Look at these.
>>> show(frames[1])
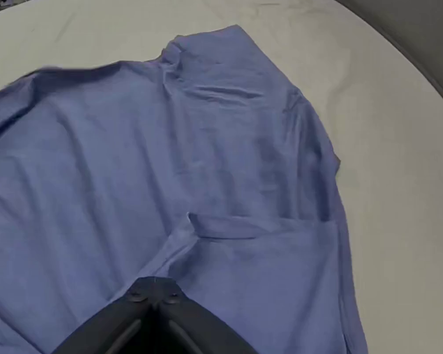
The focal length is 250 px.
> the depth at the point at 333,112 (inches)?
13.5 inches
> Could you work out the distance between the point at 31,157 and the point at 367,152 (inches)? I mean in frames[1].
16.7 inches
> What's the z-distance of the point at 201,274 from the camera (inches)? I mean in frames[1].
7.6 inches
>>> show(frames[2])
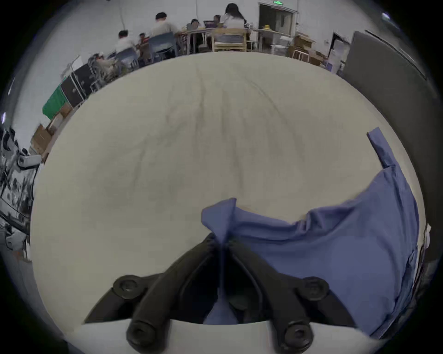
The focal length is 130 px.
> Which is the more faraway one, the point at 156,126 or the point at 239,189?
the point at 156,126
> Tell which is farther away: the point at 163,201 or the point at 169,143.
the point at 169,143
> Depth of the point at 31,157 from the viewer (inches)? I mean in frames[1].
9.3 inches
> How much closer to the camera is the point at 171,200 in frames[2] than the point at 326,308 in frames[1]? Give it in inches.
2.3 inches
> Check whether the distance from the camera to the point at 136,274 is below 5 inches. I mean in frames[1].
nope
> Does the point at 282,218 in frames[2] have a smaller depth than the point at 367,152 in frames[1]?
yep
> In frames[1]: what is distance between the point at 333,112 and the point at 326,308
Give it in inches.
10.3 inches
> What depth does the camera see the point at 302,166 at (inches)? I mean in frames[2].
5.6 inches
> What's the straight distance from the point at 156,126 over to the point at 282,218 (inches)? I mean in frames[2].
8.8 inches
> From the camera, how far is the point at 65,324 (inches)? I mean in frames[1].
5.9 inches
